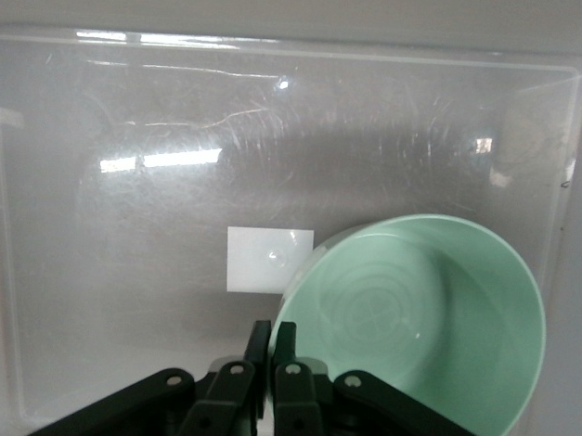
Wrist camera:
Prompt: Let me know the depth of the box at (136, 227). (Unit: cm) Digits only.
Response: 18.9

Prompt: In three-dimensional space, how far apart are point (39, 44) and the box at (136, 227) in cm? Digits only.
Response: 9.8

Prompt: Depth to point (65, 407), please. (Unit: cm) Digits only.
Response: 20.7

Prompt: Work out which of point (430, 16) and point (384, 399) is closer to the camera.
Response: point (384, 399)

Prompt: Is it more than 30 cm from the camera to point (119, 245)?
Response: nope

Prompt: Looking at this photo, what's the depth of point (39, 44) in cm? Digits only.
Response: 17.4

